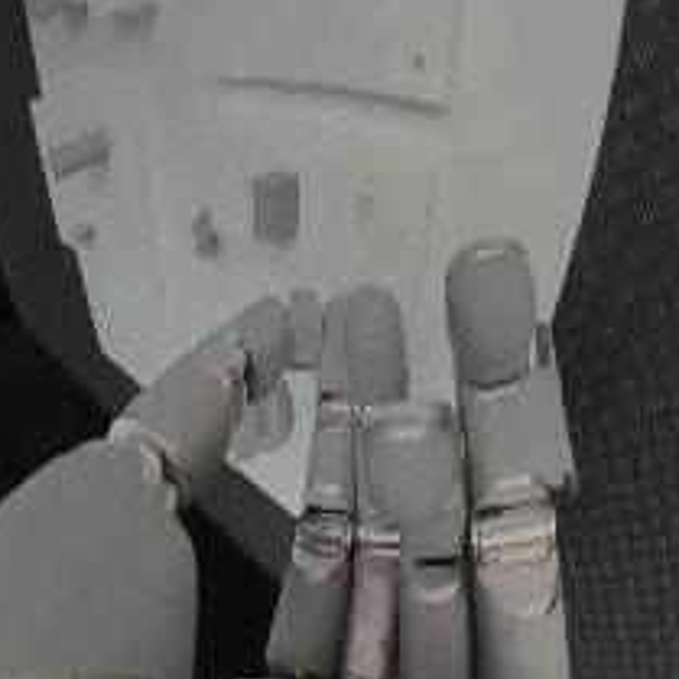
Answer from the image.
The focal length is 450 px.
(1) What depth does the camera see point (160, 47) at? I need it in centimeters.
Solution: ~20.6 cm
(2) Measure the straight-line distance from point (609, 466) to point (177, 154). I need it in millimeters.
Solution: ~244 mm
